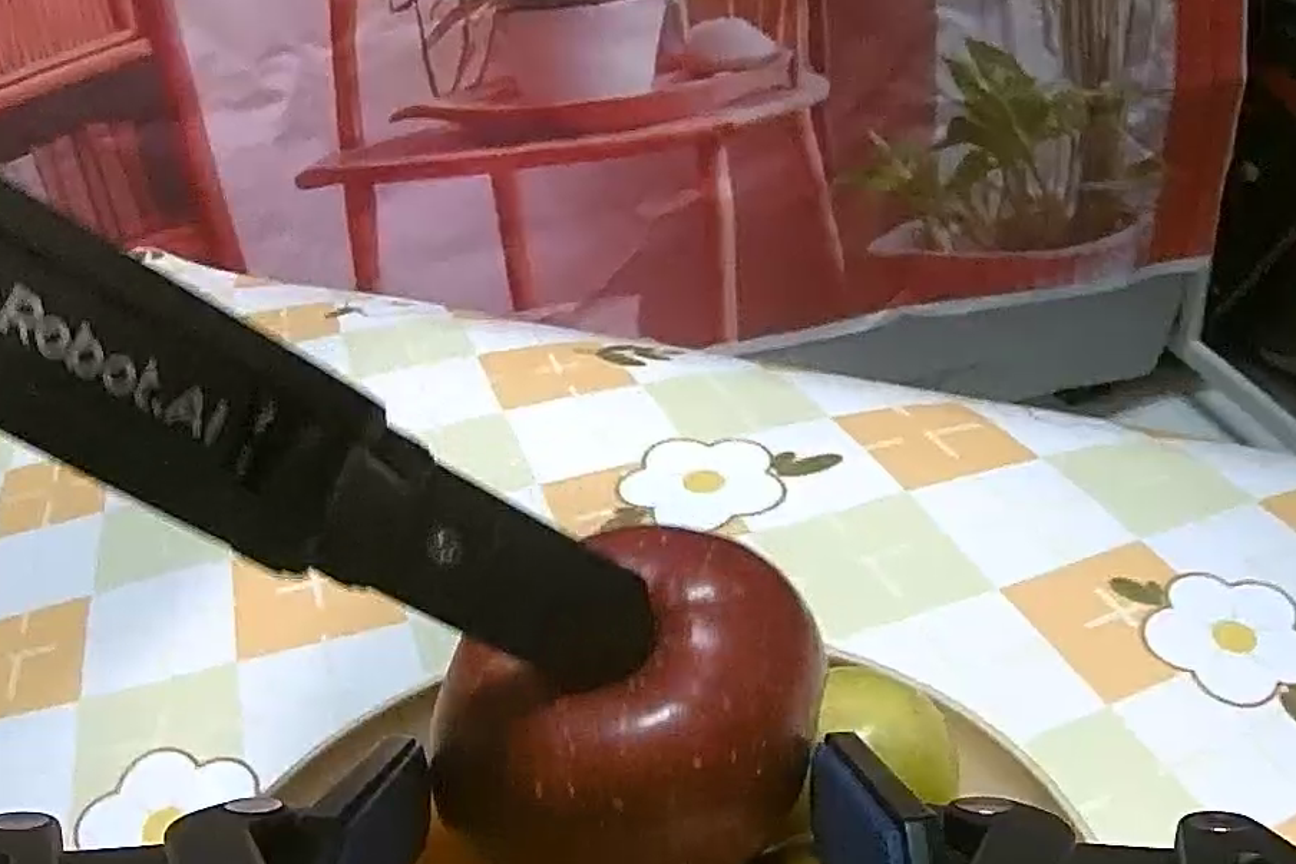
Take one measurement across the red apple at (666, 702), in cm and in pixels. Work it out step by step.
True size ≈ 5.5 cm
Edge pixels: (476, 854), (798, 598)
Size in pixels = sqrt((798 - 476)^2 + (854 - 598)^2) = 411 px
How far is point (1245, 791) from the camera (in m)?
0.228
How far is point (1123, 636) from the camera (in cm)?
27.9
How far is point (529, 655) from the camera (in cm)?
12.7
